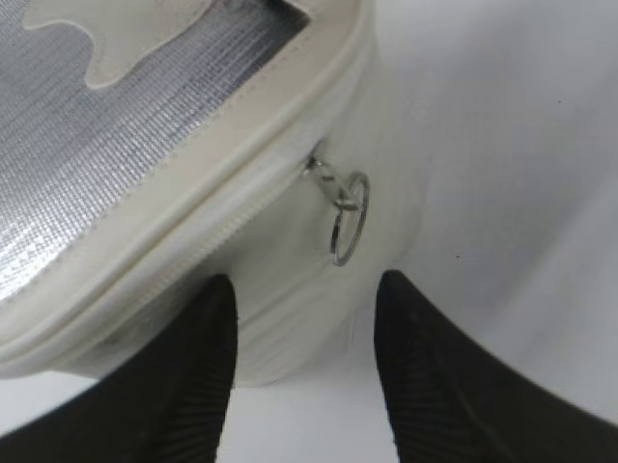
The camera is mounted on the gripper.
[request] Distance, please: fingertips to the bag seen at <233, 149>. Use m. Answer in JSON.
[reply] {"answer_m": 0.046}
